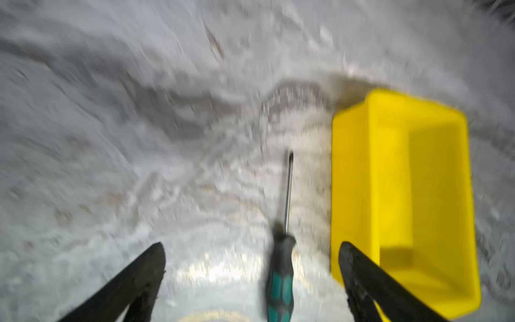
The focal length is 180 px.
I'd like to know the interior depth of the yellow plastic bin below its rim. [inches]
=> 2.7 inches
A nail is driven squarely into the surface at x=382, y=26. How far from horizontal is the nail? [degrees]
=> 90 degrees
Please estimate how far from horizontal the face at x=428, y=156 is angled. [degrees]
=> 88 degrees
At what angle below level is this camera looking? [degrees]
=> 73 degrees
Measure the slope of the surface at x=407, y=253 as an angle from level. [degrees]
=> 3 degrees
